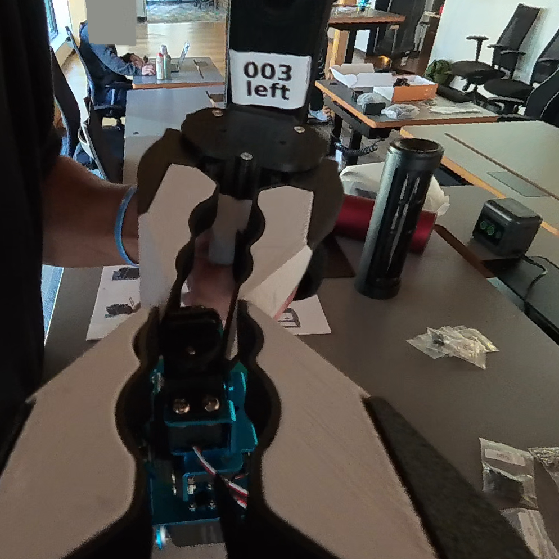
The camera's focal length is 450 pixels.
Question: the spot at pixel (513, 251) further from lens than the spot at pixel (258, 529)
Answer: Yes

Question: Is it more than 0.2 m from the camera to the spot at pixel (327, 516)?
Answer: No

Question: What's the distance between the spot at pixel (327, 516) and the spot at pixel (258, 529) in m?
Answer: 0.011

